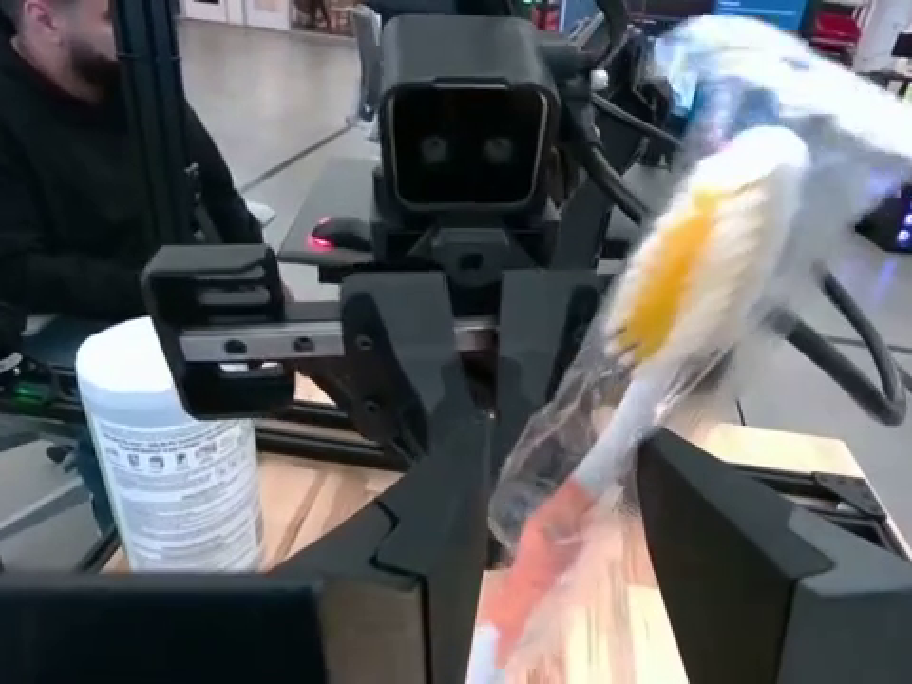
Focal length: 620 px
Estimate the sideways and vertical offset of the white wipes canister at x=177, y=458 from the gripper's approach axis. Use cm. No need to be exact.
24 cm to the left and 17 cm down.

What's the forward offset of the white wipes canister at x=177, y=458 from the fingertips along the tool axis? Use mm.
275 mm.

